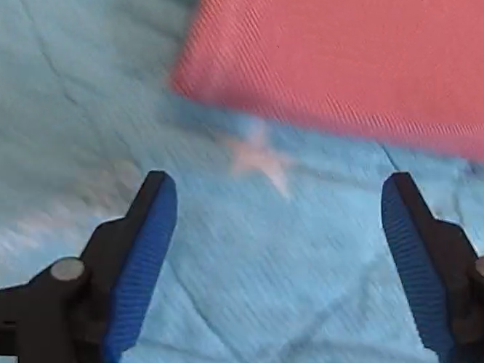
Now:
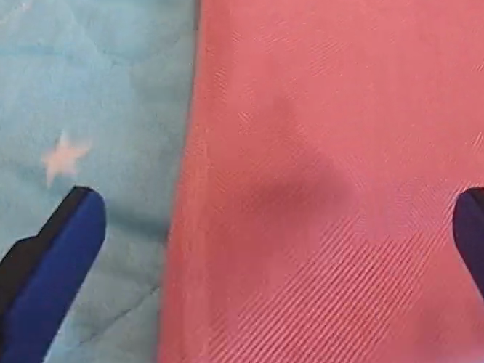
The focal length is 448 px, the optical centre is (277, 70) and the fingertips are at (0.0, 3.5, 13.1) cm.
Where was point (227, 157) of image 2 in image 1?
out of view
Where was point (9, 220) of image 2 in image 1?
out of view
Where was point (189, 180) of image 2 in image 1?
out of view
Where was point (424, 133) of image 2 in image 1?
out of view
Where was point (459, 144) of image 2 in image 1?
[438, 14]
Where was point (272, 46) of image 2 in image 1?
out of view
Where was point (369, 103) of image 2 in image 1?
out of view
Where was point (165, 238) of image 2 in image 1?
[200, 9]
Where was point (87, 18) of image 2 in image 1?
out of view
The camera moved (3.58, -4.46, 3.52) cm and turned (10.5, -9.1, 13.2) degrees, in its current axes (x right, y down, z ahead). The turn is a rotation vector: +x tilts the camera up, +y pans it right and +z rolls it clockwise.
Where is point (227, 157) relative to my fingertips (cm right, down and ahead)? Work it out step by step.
In image 1: out of view, so can't triangulate
Depth ≈ 14.6 cm
Right of the camera = (x - centre x) * depth / focal length = (227 - 277) * 14.6 / 448 = -1.6 cm
Down from the camera = (y - centre y) * depth / focal length = (157 - 70) * 14.6 / 448 = 2.8 cm
From the fingertips = (right, down, depth) - fingertips = (-1.6, 2.8, 14.6) - (0.0, 3.5, 13.1) = (-1.6, -0.7, 1.5) cm
Would the fingertips close on that exact spot? no
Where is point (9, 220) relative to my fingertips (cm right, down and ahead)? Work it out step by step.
In image 1: out of view, so can't triangulate
Depth ≈ 13.6 cm
Right of the camera ≈ -9.8 cm
Down from the camera ≈ 5.5 cm
From the fingertips = (right, down, depth) - fingertips = (-9.8, 5.5, 13.6) - (0.0, 3.5, 13.1) = (-9.8, 2.0, 0.5) cm
Would the fingertips close on that exact spot? no
